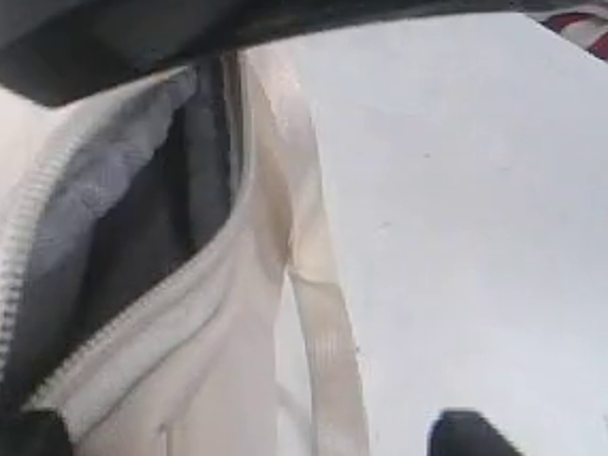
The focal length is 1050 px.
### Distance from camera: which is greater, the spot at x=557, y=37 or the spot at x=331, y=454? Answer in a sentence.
Seen from the camera, of the spot at x=557, y=37 and the spot at x=331, y=454 the further one is the spot at x=557, y=37.

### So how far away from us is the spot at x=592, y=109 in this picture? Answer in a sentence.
Measured from the camera, the spot at x=592, y=109 is 25.1 in away.

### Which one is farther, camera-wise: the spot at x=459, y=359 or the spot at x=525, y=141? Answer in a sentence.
Between the spot at x=459, y=359 and the spot at x=525, y=141, the more distant from the lens is the spot at x=525, y=141.

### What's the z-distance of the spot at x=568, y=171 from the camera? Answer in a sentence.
The spot at x=568, y=171 appears at a camera distance of 22.8 in.

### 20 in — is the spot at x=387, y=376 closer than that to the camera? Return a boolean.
true

